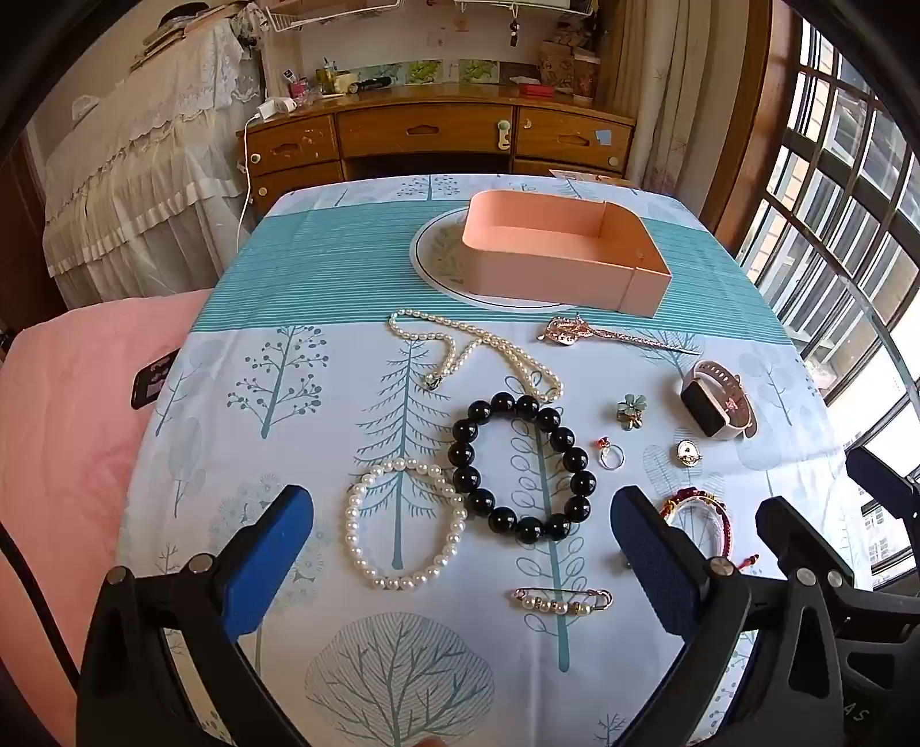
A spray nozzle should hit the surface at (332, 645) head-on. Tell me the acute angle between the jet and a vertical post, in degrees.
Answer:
About 0°
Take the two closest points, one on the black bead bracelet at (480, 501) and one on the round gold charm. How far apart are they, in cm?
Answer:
About 7.1 cm
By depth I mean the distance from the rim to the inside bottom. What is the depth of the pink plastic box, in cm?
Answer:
About 4.6 cm
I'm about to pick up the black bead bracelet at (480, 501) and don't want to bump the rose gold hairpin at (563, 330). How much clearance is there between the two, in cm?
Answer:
About 6.3 cm
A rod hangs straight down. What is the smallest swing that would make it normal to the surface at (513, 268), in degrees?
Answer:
About 89°
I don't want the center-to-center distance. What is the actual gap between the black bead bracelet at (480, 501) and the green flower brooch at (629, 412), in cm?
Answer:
About 4.1 cm
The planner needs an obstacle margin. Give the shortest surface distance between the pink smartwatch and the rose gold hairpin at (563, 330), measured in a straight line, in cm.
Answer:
About 2.0 cm
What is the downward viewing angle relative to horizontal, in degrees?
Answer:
About 53°
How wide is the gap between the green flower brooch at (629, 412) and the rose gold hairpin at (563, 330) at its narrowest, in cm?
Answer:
About 5.5 cm
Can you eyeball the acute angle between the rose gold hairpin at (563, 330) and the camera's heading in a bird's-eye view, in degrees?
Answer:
About 89°
